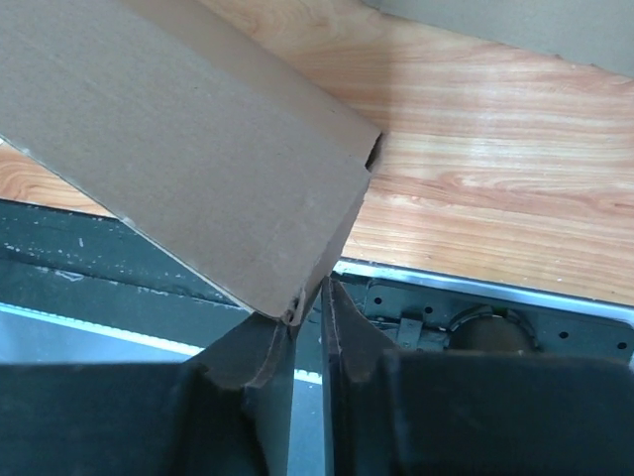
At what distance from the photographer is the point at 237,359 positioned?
7.7cm

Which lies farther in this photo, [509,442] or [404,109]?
[404,109]

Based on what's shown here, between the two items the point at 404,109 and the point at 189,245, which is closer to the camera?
the point at 189,245

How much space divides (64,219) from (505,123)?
0.385 meters

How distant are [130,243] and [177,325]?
9.0 centimetres

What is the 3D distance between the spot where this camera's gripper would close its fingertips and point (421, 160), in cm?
19.4

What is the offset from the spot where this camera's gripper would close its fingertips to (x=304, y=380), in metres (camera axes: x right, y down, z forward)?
(-0.003, 0.117, 0.251)

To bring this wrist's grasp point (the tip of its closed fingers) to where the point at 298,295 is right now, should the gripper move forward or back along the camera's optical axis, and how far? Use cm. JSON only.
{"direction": "back", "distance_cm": 3.3}

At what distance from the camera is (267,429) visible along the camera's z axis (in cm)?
6.9

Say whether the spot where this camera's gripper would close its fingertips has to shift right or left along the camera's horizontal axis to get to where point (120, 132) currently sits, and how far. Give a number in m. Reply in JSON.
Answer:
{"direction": "left", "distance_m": 0.048}

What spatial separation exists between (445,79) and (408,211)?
0.096 m

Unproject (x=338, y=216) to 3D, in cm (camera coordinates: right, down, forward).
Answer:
(0.6, -0.6, 13.0)

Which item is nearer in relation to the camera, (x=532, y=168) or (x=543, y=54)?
(x=543, y=54)

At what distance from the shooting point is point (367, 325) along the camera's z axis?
99mm

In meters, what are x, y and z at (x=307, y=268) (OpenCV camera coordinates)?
(-0.003, 0.008, 0.119)

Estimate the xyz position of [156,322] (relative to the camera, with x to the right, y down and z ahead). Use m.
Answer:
(-0.157, 0.083, 0.410)

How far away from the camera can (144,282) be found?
1.307 ft

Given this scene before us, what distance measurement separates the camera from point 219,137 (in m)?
0.130

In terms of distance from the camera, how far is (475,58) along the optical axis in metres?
0.276

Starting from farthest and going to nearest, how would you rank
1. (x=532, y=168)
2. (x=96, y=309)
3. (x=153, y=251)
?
1. (x=96, y=309)
2. (x=153, y=251)
3. (x=532, y=168)

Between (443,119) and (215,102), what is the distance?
0.665ft

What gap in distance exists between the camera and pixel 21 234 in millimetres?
411

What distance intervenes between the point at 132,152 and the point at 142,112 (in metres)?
0.014

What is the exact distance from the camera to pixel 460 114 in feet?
0.954

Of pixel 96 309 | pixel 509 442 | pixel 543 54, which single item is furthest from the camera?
pixel 96 309

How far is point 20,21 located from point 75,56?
19 mm

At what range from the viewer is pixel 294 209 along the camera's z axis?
127mm
